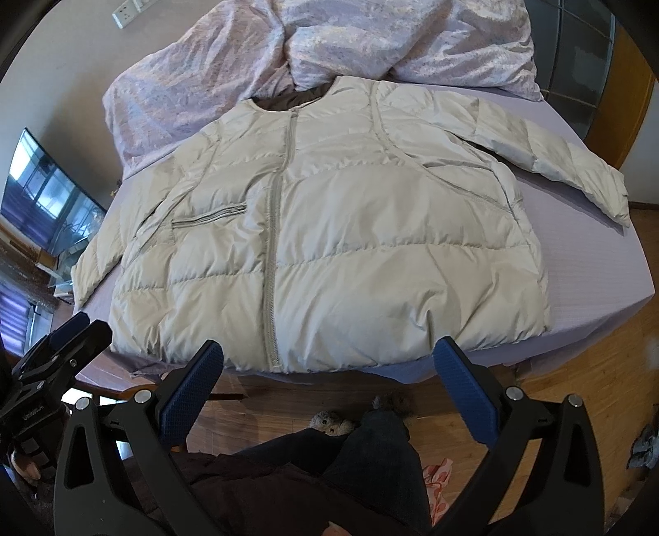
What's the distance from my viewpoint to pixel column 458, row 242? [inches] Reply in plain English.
Relative to the camera, pixel column 458, row 242 sits at a depth of 8.4 inches.
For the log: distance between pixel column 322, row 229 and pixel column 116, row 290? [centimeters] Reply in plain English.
The segment joining pixel column 322, row 229 and pixel column 116, row 290 has a length of 32.3 centimeters.
